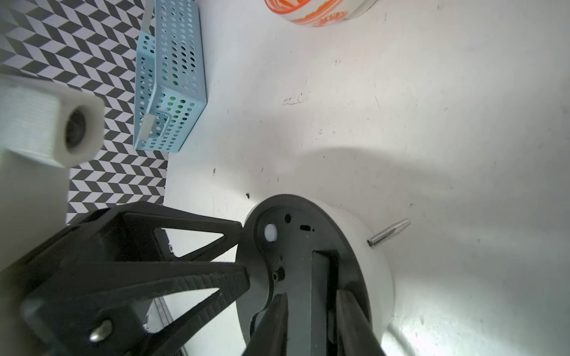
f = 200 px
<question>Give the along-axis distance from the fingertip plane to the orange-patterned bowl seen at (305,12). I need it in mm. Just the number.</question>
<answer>107</answer>
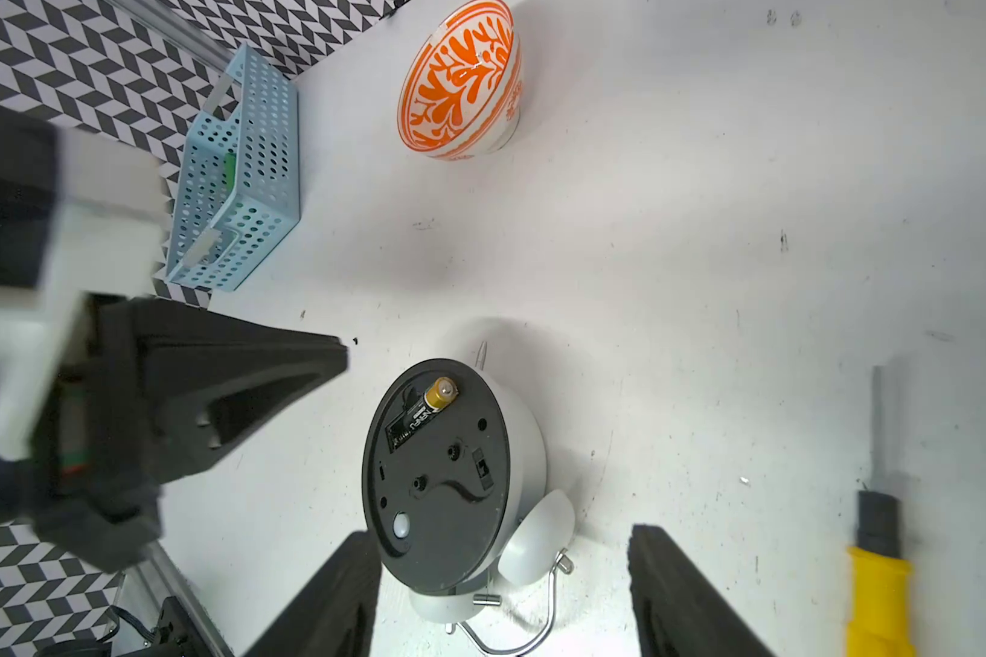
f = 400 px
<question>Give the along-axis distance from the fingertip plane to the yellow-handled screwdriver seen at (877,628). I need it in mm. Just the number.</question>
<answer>19</answer>
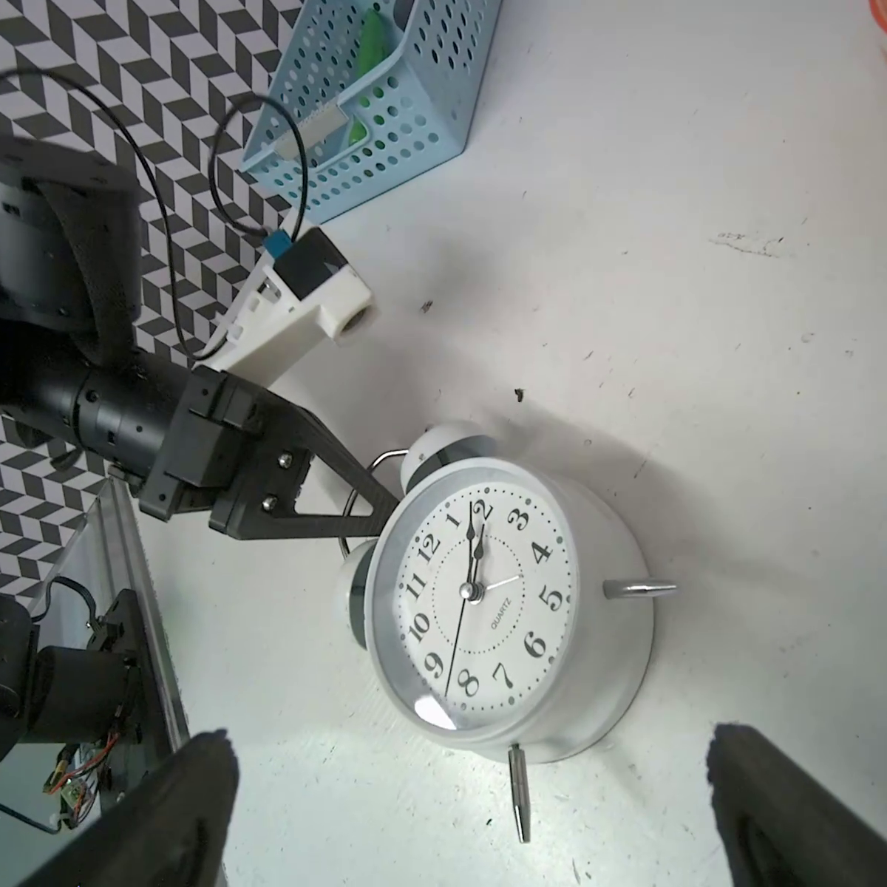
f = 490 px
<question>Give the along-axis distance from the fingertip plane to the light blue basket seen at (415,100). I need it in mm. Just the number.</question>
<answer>344</answer>
